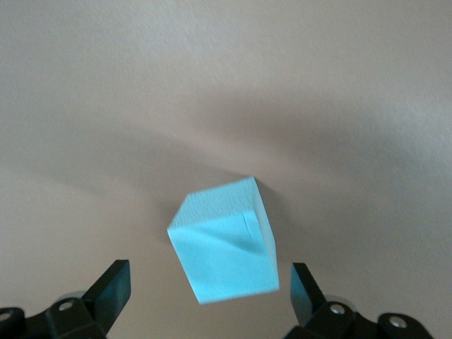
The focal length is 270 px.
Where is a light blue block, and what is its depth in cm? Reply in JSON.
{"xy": [220, 234], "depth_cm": 17.2}
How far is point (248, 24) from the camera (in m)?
0.187
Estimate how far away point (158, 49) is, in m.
0.198
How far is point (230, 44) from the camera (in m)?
0.192
